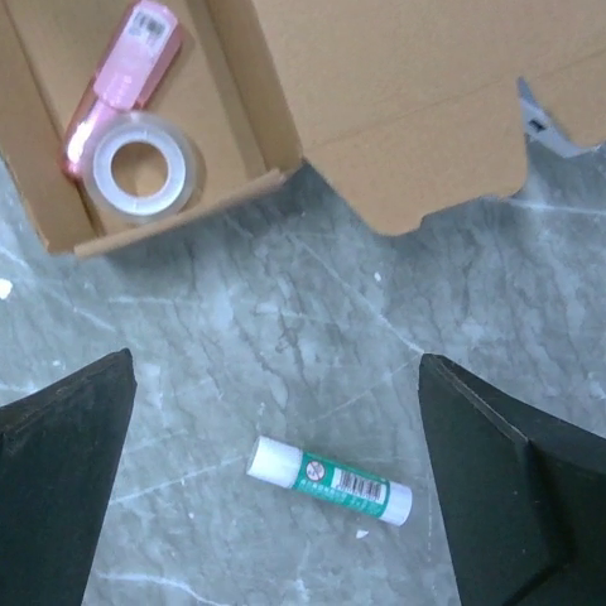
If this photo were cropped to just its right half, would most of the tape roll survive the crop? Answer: No
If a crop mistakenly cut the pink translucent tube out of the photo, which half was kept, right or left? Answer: Right
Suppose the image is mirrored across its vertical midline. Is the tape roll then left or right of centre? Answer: Right
